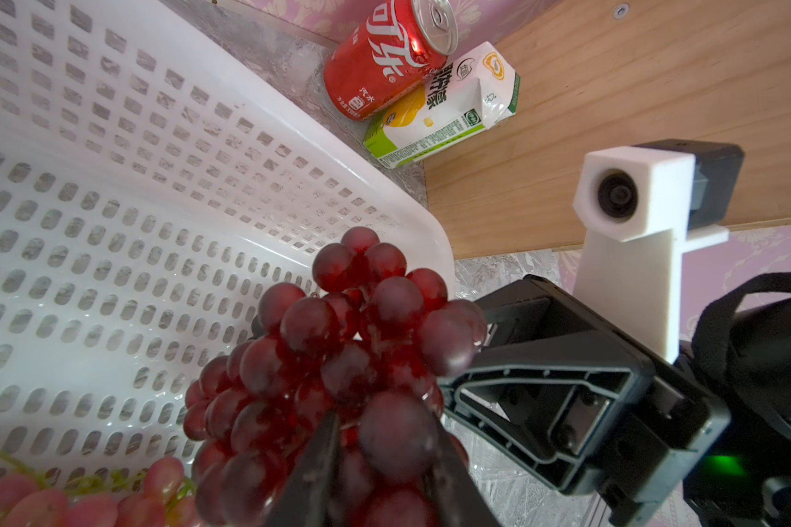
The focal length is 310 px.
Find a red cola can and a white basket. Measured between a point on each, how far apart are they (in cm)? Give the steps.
Red cola can: pixel (397, 49), depth: about 23.4 cm
White basket: pixel (145, 189), depth: about 19.0 cm
Difference across the image: about 18.9 cm
Depth difference = 23.4 - 19.0 = 4.4 cm
Straight-line distance = sqrt(difference across the image^2 + depth difference^2) = sqrt(18.9^2 + 4.4^2) = 19.4 cm
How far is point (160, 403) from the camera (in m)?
0.182
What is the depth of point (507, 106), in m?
0.239
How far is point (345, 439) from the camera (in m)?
0.082
